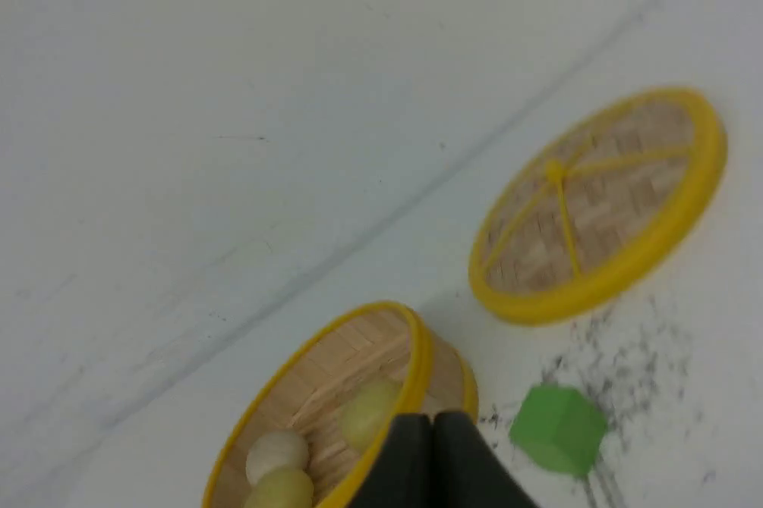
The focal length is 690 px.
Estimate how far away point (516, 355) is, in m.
0.491
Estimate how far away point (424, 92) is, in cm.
77.8
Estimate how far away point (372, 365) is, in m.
0.572
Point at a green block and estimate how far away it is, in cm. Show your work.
Location: (558, 429)
Opposite edges: (520, 409), (599, 448)
Span in pixels = √((599 − 520)² + (448 − 409)²) = 88 px
Physical span ≈ 4.7 cm
Distance from the camera = focal length × physical span ÷ span in pixels = 690 × 4.7 ÷ 88 = 36.9 cm
